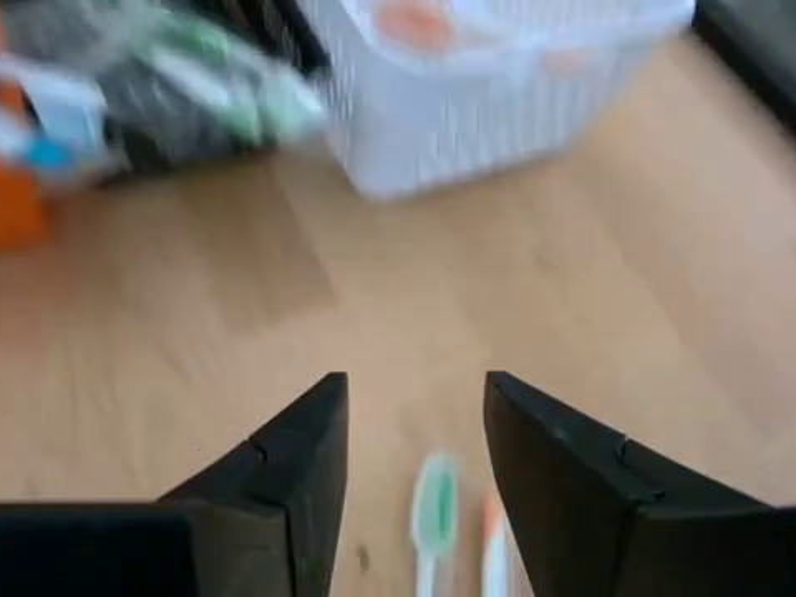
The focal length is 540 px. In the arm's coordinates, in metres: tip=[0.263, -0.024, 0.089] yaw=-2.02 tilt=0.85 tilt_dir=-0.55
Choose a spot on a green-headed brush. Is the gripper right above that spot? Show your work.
Green-headed brush: at (433, 506)
Spot straight below the gripper: (363, 471)
Offset right in the image ≈ 0.025 m
Offset up in the image ≈ -0.011 m
Image right, in the arm's axes = (cos(yaw), sin(yaw)) = (cos(-2.02), sin(-2.02)) = (-0.434, -0.901)
Image up, in the arm's axes = (-sin(yaw), cos(yaw)) = (0.901, -0.434)
Move = offset right × image right + offset up × image up = 0.025 × (-0.434, -0.901) + (-0.011) × (0.901, -0.434) = (-0.021, -0.018) m
Goal = tip + move = (0.263, -0.024) + (-0.021, -0.018) = (0.242, -0.042) m
Length of the move = √((-0.021)² + (-0.018)²) = 0.028 m
Lined up (within 0.02 m)? 0.028 ≥ 0.02, so no
